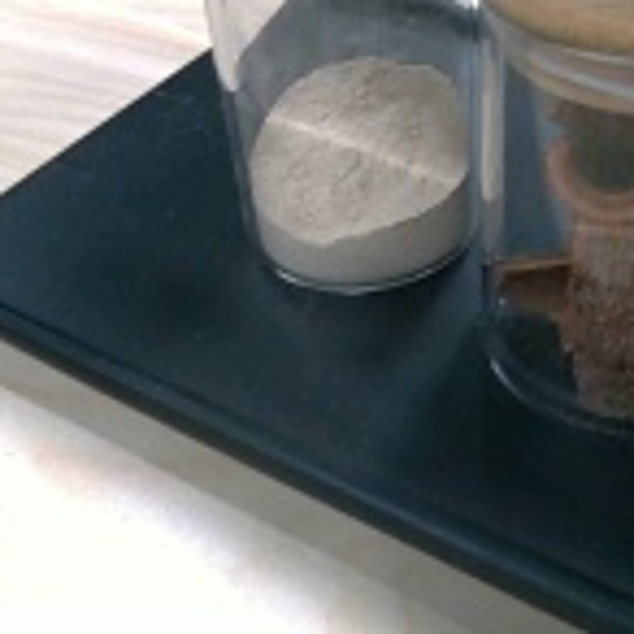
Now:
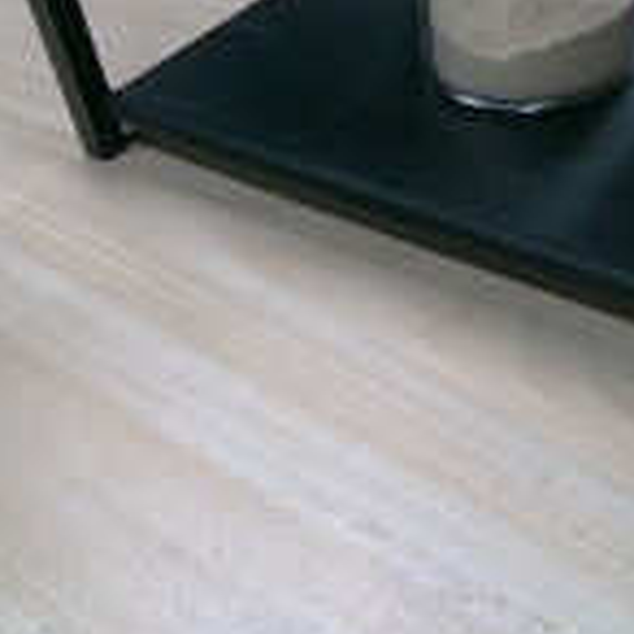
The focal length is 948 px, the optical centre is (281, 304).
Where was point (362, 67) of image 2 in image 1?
[187, 227]
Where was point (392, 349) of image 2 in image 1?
[192, 598]
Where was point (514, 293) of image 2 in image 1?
[330, 521]
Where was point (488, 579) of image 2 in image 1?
out of view
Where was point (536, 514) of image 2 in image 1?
out of view
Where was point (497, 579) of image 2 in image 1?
out of view
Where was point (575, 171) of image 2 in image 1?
[399, 373]
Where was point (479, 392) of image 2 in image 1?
out of view
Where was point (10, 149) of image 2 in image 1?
out of view
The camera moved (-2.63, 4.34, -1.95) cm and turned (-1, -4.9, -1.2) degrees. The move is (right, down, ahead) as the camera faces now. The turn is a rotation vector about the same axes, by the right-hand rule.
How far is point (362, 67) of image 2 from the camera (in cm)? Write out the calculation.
Same point in image 1: (187, 227)
Lens distortion: small
Corrected for the turn = (187, 227) rotated by (1, 4.9, 1.2) degrees = (270, 210)
Parallax in y = 210 - 67 = 143 px
Pixels from centre = 210 - 304 = -94 px
Depth = (focal length * move down - pixels from centre * move ahead) / parallax = (948 * 4.34 - (-94) * (-1.95)) / 143 = (4114.32 - 183.3) / 143 = 3931.02 / 143 = 27.5 cm
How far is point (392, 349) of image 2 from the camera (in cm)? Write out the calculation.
Same point in image 1: (192, 598)
Lens distortion: small
Corrected for the turn = (192, 598) rotated by (1, 4.9, 1.2) degrees = (268, 578)
Parallax in y = 578 - 349 = 229 px
Pixels from centre = 578 - 304 = 274 px
Depth = (focal length * move down - pixels from centre * move ahead) / parallax = (948 * 4.34 - 274 * (-1.95)) / 229 = (4114.32 - (-534.3)) / 229 = 4648.62 / 229 = 20.3 cm
